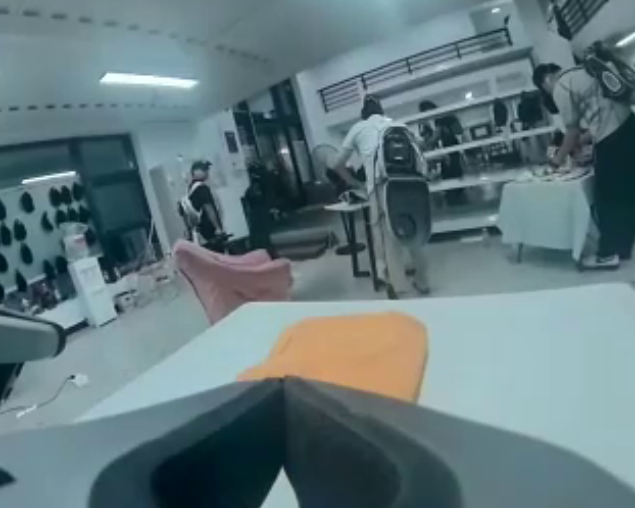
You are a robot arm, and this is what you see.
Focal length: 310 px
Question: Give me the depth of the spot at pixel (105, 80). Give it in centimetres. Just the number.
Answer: 221.1

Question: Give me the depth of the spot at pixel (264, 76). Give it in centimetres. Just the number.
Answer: 410.7

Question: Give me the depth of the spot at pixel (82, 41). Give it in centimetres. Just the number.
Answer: 186.9

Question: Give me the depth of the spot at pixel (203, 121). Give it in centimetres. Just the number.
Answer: 506.4

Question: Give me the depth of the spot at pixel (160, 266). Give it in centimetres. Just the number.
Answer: 399.9

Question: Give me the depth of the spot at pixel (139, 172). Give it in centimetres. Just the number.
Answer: 425.9

